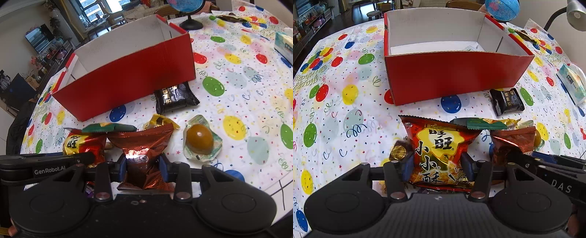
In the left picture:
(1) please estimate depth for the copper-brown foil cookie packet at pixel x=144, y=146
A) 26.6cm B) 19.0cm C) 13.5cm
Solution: C
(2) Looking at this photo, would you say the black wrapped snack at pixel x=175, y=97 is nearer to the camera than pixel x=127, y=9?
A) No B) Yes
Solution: B
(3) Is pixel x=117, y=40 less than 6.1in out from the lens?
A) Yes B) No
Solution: B
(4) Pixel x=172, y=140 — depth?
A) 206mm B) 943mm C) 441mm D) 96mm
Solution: A
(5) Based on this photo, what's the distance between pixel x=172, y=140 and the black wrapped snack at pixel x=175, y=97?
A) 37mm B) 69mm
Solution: B
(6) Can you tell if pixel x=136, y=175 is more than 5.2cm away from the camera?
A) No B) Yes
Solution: B
